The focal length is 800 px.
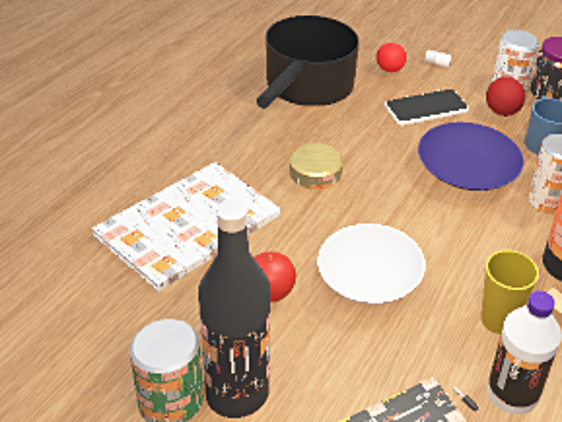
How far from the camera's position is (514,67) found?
1.462 metres

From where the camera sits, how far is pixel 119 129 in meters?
1.411

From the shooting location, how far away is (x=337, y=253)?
117.0cm

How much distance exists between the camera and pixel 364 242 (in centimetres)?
118.6

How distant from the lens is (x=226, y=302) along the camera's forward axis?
34.24 inches

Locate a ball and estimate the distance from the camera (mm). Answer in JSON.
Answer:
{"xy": [506, 96], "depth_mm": 1404}

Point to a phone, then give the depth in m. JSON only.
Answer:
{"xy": [426, 105], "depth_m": 1.463}

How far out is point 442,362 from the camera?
105.0cm
